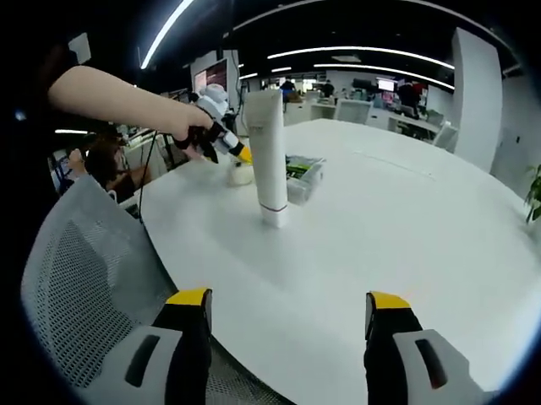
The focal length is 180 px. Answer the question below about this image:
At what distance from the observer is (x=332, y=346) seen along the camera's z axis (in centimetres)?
12.8

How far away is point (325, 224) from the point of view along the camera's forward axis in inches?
10.58

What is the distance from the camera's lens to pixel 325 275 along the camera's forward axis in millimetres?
197

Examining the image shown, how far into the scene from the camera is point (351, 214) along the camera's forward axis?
0.924ft

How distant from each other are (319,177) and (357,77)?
5700 millimetres

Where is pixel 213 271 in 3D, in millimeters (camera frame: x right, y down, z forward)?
(-87, 79, 209)

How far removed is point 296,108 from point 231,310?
2898mm

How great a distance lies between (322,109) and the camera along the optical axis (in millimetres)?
2315

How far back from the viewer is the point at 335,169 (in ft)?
1.389

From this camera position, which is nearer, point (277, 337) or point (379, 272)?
point (277, 337)

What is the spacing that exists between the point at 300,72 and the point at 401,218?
19.288ft

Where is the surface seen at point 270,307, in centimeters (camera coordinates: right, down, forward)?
(-1.2, 10.3, 16.9)

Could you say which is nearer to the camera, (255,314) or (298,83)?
(255,314)

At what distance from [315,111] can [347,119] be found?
3.125 feet

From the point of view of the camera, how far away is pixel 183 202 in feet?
1.133

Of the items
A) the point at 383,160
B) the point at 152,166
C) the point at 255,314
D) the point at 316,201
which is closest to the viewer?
the point at 255,314

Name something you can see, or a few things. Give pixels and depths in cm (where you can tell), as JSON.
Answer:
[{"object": "grey mesh chair", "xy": [85, 278]}, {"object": "tall white tube", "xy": [269, 156], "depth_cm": 20.2}, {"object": "packet", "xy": [303, 173]}]

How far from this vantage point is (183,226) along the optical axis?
283mm
